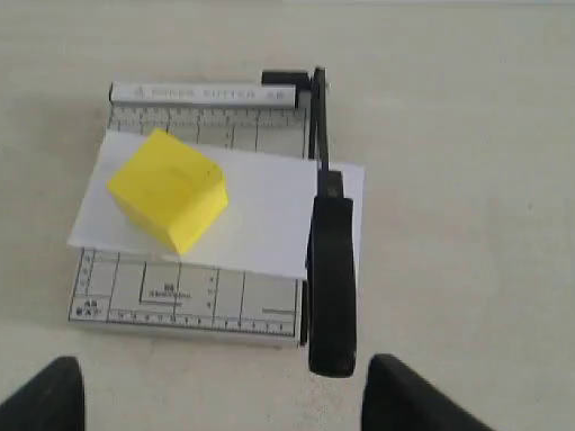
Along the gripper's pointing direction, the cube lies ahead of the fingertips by 27.8 cm.
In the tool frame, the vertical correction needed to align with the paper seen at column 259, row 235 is 7.2 cm down.
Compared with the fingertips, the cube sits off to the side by 3.7 cm to the left.
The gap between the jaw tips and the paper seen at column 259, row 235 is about 31.9 cm.
